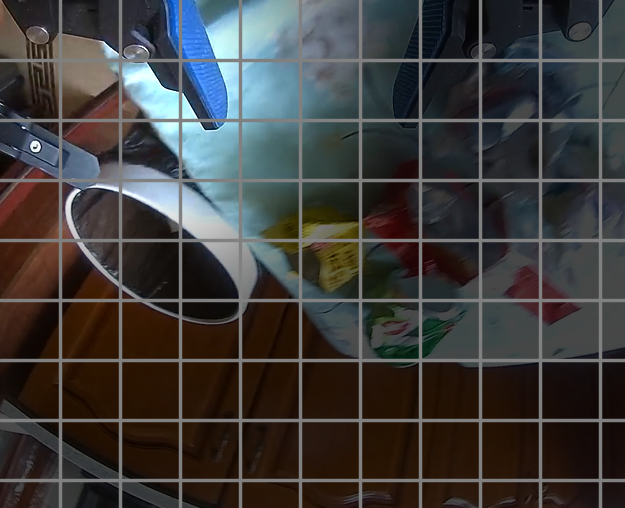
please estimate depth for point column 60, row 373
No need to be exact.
59 centimetres

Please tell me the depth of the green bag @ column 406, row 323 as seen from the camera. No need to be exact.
27 centimetres

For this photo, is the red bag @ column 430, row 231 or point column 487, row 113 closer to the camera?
point column 487, row 113

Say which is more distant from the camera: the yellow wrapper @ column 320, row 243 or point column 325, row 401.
point column 325, row 401

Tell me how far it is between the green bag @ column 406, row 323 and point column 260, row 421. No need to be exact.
54 centimetres

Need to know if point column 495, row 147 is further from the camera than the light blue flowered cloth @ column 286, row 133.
no

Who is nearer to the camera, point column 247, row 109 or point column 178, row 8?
point column 178, row 8

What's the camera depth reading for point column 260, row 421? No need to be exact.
69 centimetres

